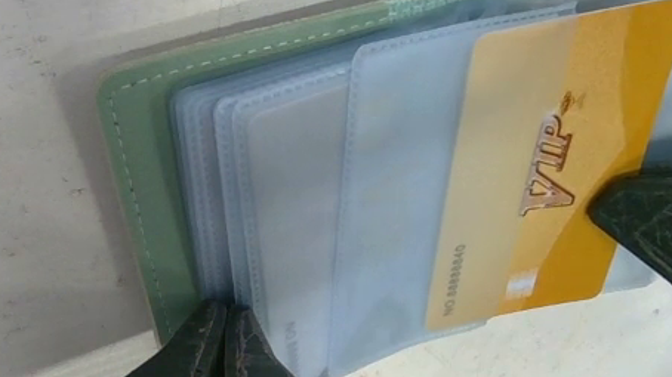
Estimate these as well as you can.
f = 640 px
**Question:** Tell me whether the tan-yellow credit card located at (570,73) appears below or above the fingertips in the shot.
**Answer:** above

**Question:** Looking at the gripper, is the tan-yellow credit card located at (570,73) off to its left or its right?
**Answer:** right

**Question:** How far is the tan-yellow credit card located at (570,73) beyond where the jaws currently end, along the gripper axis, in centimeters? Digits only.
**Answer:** 3.7

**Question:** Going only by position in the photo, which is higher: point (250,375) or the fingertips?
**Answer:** the fingertips

